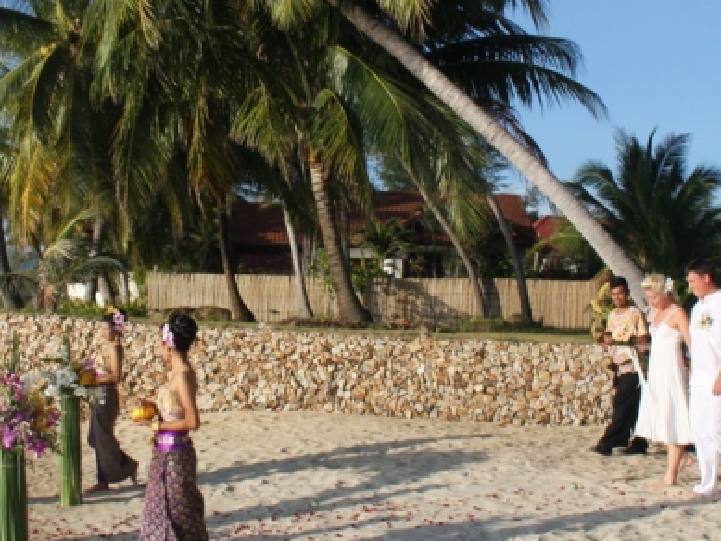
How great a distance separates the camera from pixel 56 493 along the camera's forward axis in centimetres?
916

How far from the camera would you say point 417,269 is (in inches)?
1194

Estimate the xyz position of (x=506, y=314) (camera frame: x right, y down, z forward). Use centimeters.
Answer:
(364, 109, 2708)

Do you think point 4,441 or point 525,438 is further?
point 525,438

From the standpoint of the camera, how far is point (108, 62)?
55.2 ft

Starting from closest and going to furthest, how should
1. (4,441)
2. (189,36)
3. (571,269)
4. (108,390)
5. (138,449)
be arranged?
(4,441) → (108,390) → (138,449) → (189,36) → (571,269)

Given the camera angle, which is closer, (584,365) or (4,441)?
(4,441)

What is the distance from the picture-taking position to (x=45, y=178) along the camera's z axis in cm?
2056

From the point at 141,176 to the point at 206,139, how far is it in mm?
1437

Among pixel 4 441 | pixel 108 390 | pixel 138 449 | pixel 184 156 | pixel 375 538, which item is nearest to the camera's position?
pixel 4 441

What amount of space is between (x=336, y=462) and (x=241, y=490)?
1.44 metres

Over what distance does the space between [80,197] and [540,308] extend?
11.9 meters

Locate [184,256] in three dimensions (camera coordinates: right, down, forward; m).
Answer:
(-5.05, -0.40, 30.45)

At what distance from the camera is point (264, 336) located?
1395cm

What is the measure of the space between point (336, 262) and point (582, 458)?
8.78m

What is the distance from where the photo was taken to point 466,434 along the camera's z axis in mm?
12151

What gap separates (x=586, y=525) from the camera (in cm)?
755

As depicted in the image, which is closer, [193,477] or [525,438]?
[193,477]

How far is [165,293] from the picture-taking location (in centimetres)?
2803

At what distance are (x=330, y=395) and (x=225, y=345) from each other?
1.59m

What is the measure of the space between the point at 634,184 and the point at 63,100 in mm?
12728

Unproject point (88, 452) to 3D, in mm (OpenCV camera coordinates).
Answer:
(-3108, 2081, 12089)

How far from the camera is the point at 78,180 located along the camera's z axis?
22.0 metres
